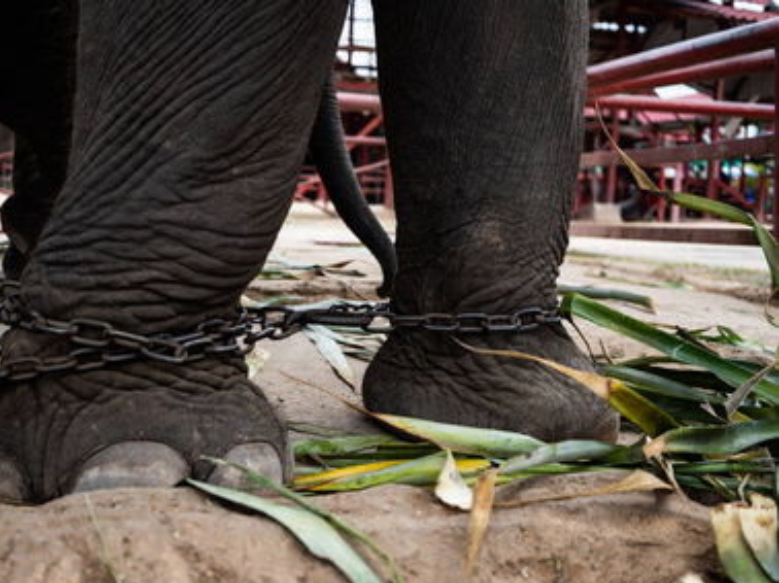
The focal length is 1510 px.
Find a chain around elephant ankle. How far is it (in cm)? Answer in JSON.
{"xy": [260, 324], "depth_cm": 206.6}
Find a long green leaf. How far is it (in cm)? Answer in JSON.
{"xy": [398, 474], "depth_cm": 179.3}
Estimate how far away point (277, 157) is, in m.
1.875
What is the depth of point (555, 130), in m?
2.145
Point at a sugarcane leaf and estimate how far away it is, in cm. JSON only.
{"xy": [600, 390], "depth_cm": 179.0}
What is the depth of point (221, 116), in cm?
182.7
